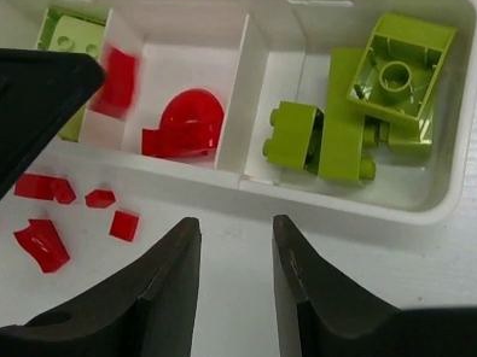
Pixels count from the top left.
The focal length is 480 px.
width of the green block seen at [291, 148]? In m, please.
0.023 m
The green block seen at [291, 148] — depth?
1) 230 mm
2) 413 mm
1)
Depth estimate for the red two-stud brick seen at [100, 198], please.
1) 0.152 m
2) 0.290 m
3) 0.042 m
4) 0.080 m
2)
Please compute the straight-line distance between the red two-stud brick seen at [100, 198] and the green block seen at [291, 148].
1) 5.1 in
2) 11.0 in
1)
